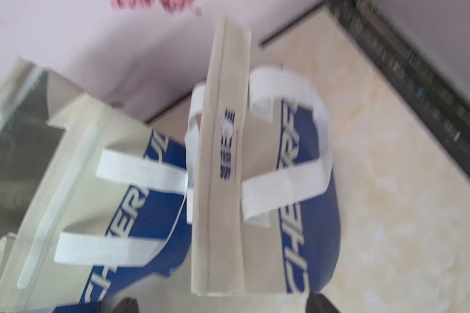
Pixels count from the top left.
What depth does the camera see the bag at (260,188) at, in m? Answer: 0.212 m
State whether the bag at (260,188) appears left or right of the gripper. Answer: Right
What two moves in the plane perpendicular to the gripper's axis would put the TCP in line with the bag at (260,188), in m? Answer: Right by 0.030 m, down by 0.028 m
